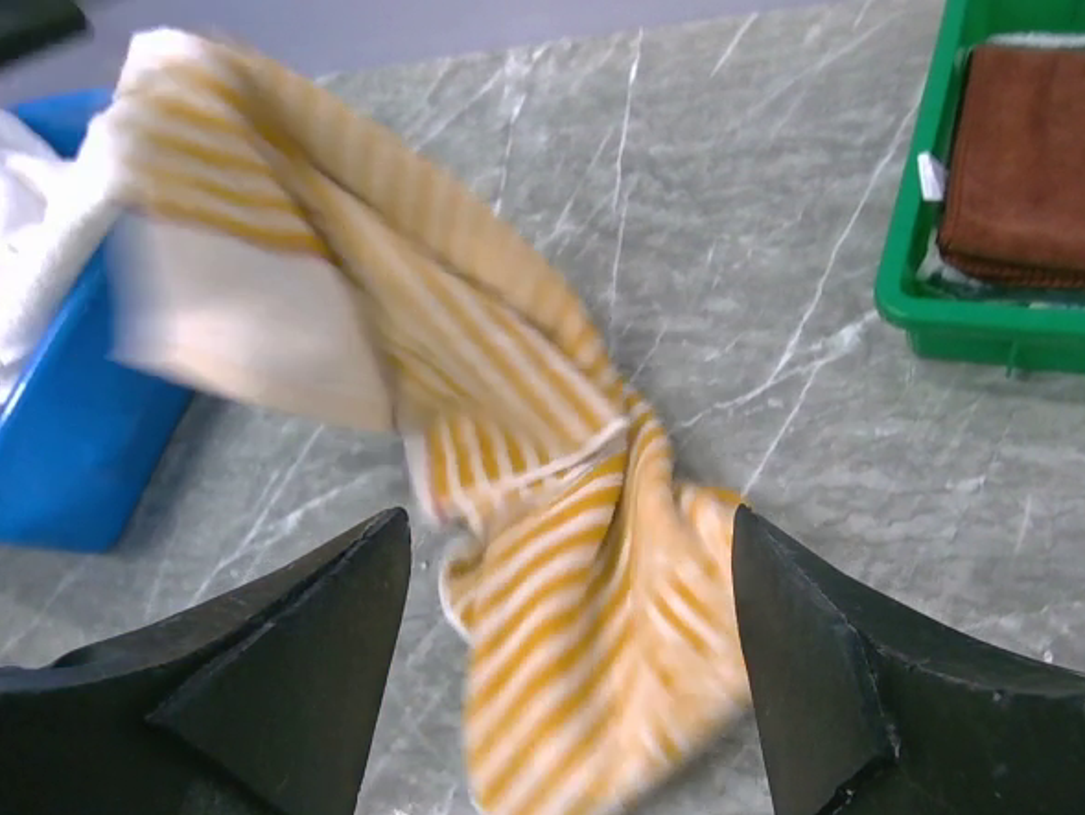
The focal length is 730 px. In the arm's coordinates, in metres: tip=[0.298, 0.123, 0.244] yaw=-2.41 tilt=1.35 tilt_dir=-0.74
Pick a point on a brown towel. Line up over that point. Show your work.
Brown towel: at (1060, 166)
Where the gripper would land: (776, 681)
Error right in the picture ≈ 0.167 m
Error up in the picture ≈ 0.220 m
Picture right, in the arm's axes = (cos(yaw), sin(yaw)) = (cos(-2.41), sin(-2.41)) = (-0.744, -0.668)
Picture up, in the arm's axes = (-sin(yaw), cos(yaw)) = (0.668, -0.744)
Move = error right · picture right + error up · picture up = 0.167 · (-0.744, -0.668) + 0.220 · (0.668, -0.744) = (0.023, -0.275) m
New position = tip + move = (0.298, 0.123) + (0.023, -0.275) = (0.321, -0.152) m
Distance to move = √(0.023² + (-0.275)²) = 0.276 m
Already lined up (within 0.02 m)? 0.276 ≥ 0.02, so no
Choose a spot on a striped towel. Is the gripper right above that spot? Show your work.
Striped towel: at (240, 165)
Where the gripper would land: (776, 681)
Error right in the picture ≈ -0.204 m
Error up in the picture ≈ 0.229 m
Picture right, in the arm's axes = (cos(yaw), sin(yaw)) = (cos(-2.41), sin(-2.41)) = (-0.744, -0.668)
Picture up, in the arm's axes = (-sin(yaw), cos(yaw)) = (0.668, -0.744)
Move = error right · picture right + error up · picture up = -0.204 · (-0.744, -0.668) + 0.229 · (0.668, -0.744) = (0.305, -0.034) m
New position = tip + move = (0.298, 0.123) + (0.305, -0.034) = (0.603, 0.089) m
Distance to move = √(0.305² + (-0.034)²) = 0.307 m
Lined up (within 0.02 m)? 0.307 ≥ 0.02, so no
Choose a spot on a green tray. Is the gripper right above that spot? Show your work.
Green tray: at (1030, 340)
Where the gripper would land: (776, 681)
Error right in the picture ≈ 0.133 m
Error up in the picture ≈ 0.130 m
Picture right, in the arm's axes = (cos(yaw), sin(yaw)) = (cos(-2.41), sin(-2.41)) = (-0.744, -0.668)
Picture up, in the arm's axes = (-sin(yaw), cos(yaw)) = (0.668, -0.744)
Move = error right · picture right + error up · picture up = 0.133 · (-0.744, -0.668) + 0.130 · (0.668, -0.744) = (-0.012, -0.186) m
New position = tip + move = (0.298, 0.123) + (-0.012, -0.186) = (0.286, -0.063) m
Distance to move = √((-0.012)² + (-0.186)²) = 0.186 m
Lined up (within 0.02 m)? 0.186 ≥ 0.02, so no
